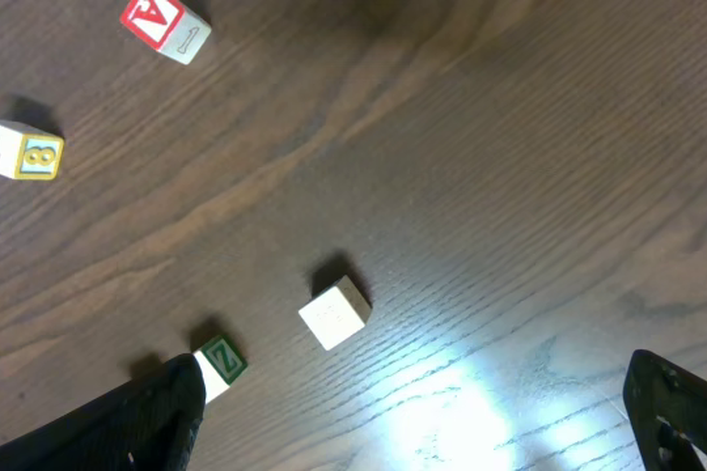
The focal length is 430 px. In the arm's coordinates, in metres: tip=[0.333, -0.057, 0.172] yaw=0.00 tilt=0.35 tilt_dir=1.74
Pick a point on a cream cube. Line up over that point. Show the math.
Cream cube: pixel (26, 149)
Where the gripper would land: (424, 264)
Gap right in the picture ≈ -0.247 m
Gap up in the picture ≈ 0.072 m
Picture right, in the arm's axes = (cos(yaw), sin(yaw)) = (cos(0.00), sin(0.00)) = (1.000, 0.000)
Picture up, in the arm's axes = (-sin(yaw), cos(yaw)) = (0.000, 1.000)
Move = gap right × picture right + gap up × picture up = -0.247 × (1.000, 0.000) + 0.072 × (0.000, 1.000) = (-0.247, 0.072) m
New position = tip + move = (0.333, -0.057) + (-0.247, 0.072) = (0.086, 0.015) m
Length of the move = √((-0.247)² + 0.072²) = 0.257 m
Lined up already (within 0.02 m)? 0.257 ≥ 0.02, so no
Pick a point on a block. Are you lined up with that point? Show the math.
Block: pixel (335, 314)
Where the gripper would land: (424, 264)
Gap right in the picture ≈ -0.052 m
Gap up in the picture ≈ -0.026 m
Picture right, in the arm's axes = (cos(yaw), sin(yaw)) = (cos(0.00), sin(0.00)) = (1.000, 0.000)
Picture up, in the arm's axes = (-sin(yaw), cos(yaw)) = (0.000, 1.000)
Move = gap right × picture right + gap up × picture up = -0.052 × (1.000, 0.000) + (-0.026) × (0.000, 1.000) = (-0.052, -0.026) m
New position = tip + move = (0.333, -0.057) + (-0.052, -0.026) = (0.281, -0.083) m
Length of the move = √((-0.052)² + (-0.026)²) = 0.058 m
Lined up (within 0.02 m)? 0.058 ≥ 0.02, so no
